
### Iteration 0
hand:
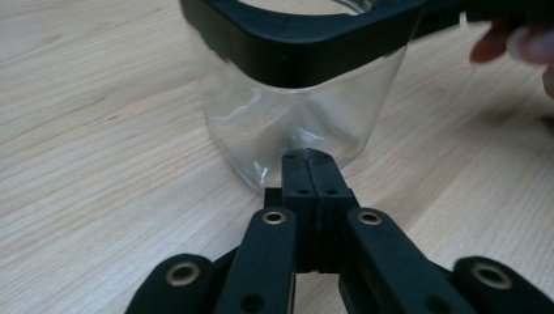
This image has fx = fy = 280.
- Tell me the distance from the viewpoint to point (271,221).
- 7.2 cm.

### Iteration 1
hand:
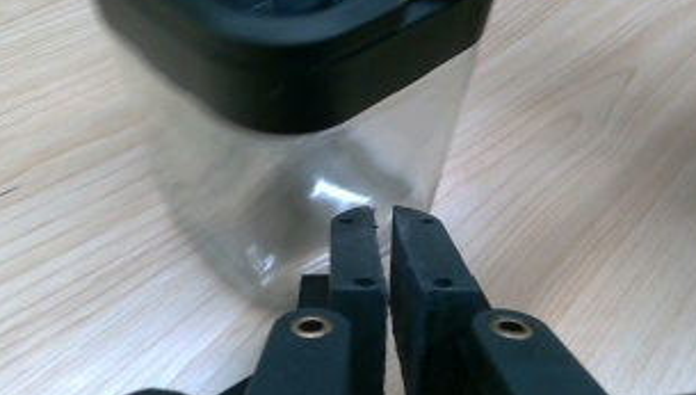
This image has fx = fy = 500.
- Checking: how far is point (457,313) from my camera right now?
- 7.5 cm.
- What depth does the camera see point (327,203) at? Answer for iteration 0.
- 8.2 cm.
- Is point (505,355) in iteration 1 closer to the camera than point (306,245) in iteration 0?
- Yes.
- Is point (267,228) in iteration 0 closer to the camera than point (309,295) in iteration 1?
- Yes.
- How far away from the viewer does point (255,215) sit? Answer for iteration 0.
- 7.5 cm.
